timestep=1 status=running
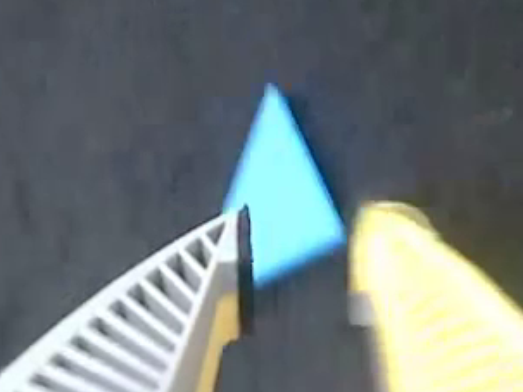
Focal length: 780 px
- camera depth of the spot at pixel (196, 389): 4.1 inches
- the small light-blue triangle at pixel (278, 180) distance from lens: 6.2 inches
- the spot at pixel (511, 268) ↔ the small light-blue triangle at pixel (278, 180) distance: 1.9 inches
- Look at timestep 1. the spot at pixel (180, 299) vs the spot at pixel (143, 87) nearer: the spot at pixel (180, 299)
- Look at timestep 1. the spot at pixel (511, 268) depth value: 5.9 inches
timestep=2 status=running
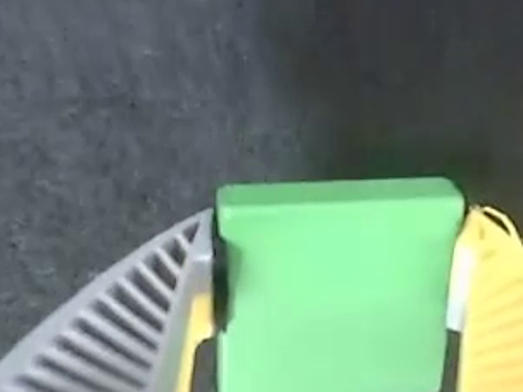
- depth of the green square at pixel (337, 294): 5.0 inches
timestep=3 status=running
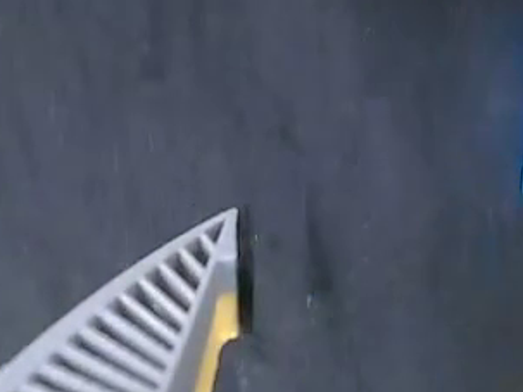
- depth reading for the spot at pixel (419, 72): 6.5 inches
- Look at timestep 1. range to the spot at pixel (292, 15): 6.6 inches
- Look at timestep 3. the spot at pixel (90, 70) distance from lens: 7.1 inches
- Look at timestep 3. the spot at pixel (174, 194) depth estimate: 7.4 inches
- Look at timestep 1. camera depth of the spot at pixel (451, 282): 4.5 inches
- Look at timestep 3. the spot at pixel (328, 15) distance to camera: 6.5 inches
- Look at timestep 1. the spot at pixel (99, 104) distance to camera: 7.1 inches
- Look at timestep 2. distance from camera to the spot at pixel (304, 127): 5.5 inches
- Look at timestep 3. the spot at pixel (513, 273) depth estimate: 7.1 inches
